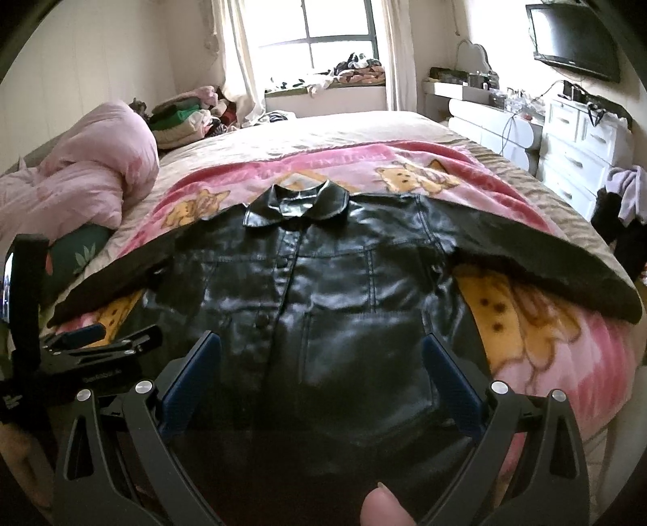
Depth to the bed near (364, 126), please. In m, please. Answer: 1.088 metres
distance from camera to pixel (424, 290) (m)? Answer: 0.278 metres
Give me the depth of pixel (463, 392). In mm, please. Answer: 69 millimetres
